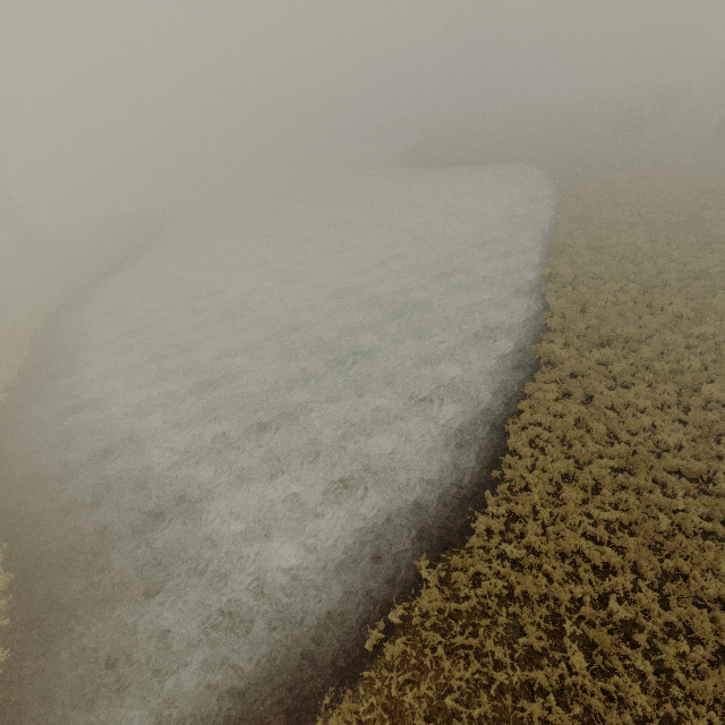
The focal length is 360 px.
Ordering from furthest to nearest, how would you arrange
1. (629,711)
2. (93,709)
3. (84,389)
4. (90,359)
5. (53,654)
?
1. (90,359)
2. (84,389)
3. (53,654)
4. (93,709)
5. (629,711)

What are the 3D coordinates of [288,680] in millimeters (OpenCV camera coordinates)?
(-1845, 7903, 9016)

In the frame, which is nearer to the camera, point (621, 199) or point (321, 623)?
point (321, 623)

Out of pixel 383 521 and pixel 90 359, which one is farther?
pixel 90 359

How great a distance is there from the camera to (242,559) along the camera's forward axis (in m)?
11.7

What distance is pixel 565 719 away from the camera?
297 inches

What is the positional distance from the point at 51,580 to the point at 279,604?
26.3 feet

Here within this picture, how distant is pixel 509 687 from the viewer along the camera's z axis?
27.1 ft

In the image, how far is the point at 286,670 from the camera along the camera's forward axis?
9.19 metres

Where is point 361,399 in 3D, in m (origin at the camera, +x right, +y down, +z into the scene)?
(-0.03, 1.67, 16.47)

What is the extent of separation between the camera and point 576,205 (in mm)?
27891

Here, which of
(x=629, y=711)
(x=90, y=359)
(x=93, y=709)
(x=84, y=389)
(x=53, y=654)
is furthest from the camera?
(x=90, y=359)

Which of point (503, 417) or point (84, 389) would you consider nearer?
point (503, 417)

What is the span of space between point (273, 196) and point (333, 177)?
359 inches

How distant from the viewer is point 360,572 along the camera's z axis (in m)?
10.7

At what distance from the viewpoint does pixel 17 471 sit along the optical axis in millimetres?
16047

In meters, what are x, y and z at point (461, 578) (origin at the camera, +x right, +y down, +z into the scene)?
(2.69, 5.86, 9.84)

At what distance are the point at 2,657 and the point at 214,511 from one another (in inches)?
252

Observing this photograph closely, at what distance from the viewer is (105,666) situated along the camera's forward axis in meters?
9.90
